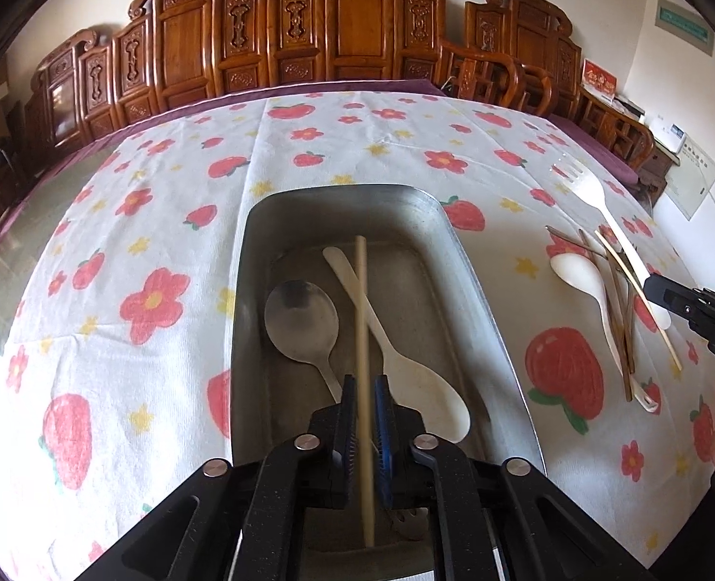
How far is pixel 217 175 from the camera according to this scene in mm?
299

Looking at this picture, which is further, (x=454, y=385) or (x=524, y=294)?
(x=524, y=294)

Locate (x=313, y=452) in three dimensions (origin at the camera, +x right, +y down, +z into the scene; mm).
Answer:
(-12, 42, 69)

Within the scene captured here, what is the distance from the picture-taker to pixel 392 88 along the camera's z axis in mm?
878

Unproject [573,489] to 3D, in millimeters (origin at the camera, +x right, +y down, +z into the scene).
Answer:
(137, 124, 119)

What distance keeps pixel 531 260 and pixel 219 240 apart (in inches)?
10.83

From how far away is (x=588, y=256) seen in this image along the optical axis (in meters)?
0.248

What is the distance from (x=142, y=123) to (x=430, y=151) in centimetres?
117.5

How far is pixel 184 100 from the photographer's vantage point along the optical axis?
880mm

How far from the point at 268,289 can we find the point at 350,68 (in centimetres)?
115.0

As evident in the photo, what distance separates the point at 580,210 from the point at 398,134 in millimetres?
268

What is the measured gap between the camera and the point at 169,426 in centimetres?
14.0

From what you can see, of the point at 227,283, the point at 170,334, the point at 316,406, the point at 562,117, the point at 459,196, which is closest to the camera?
the point at 316,406

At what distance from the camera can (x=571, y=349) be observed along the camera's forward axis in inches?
7.15

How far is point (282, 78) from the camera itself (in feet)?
3.050

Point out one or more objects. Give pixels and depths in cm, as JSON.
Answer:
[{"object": "light wooden chopstick", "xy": [362, 320], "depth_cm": 18.4}, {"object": "cream plastic spoon", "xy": [414, 372], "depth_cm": 16.1}, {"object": "metal tray", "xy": [250, 251], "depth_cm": 16.6}, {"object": "metal spoon", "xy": [301, 320], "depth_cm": 17.0}]

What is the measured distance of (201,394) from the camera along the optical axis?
0.509 ft
